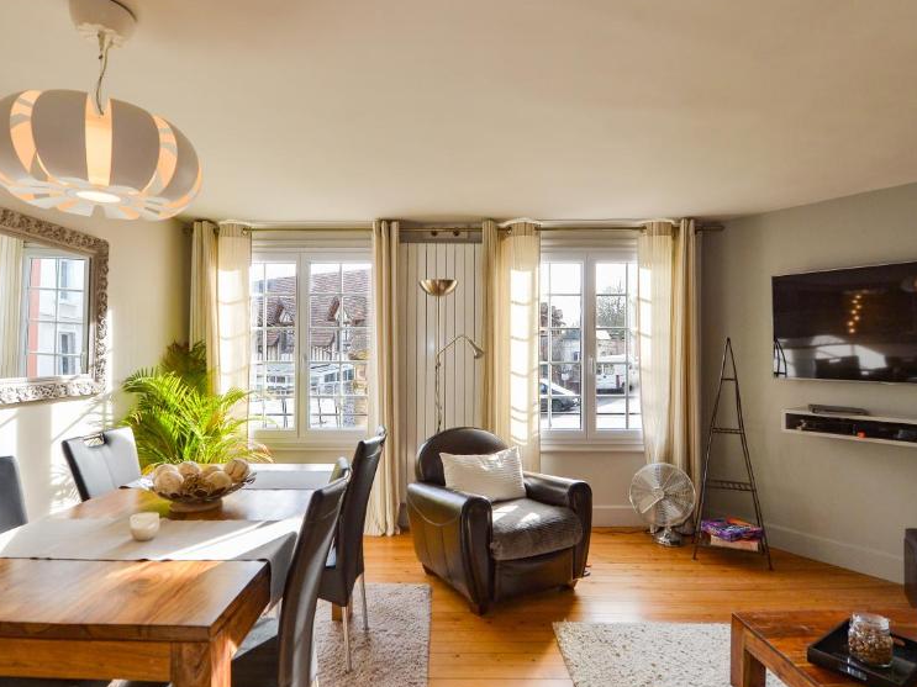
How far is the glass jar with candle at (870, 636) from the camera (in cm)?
178.6
